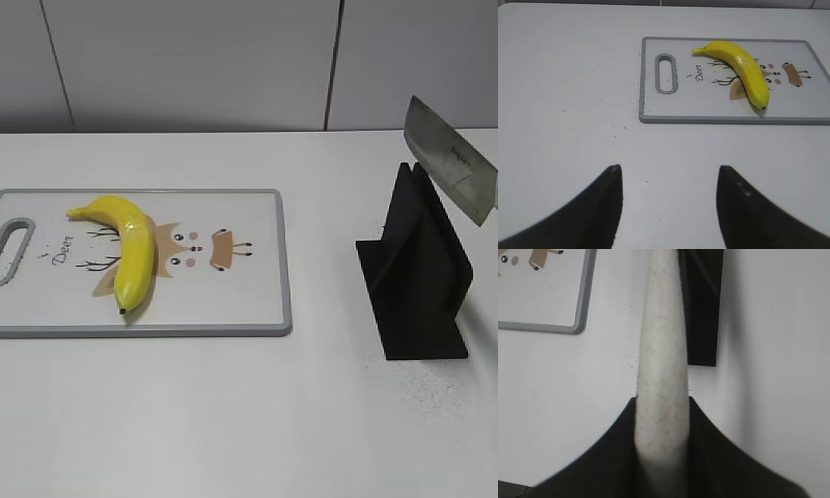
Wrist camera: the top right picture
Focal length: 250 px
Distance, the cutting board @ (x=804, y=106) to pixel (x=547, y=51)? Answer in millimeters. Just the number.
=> 501
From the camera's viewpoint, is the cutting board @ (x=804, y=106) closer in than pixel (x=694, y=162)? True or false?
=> False.
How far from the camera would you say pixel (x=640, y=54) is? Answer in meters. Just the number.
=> 0.524
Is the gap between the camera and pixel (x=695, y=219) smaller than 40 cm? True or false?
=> True.
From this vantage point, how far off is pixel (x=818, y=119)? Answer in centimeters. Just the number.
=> 41.9
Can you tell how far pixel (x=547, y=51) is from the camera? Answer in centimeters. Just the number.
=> 52.7
